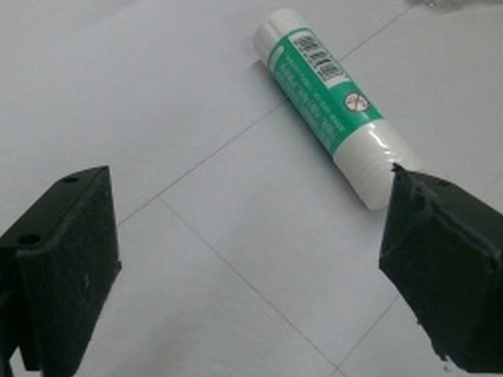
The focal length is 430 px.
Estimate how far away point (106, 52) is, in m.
0.205
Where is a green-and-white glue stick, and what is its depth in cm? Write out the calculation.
Pixel: (328, 94)
Edge pixels: (308, 126), (359, 88)
Apparent span = sqrt((359 - 308)**2 + (126 - 88)**2) = 64 px
Actual span ~ 2.4 cm
Distance = focal length * actual span / apparent span = 430 * 2.4 / 64 = 16.1 cm
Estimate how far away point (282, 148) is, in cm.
18.8
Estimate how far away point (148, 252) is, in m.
0.161
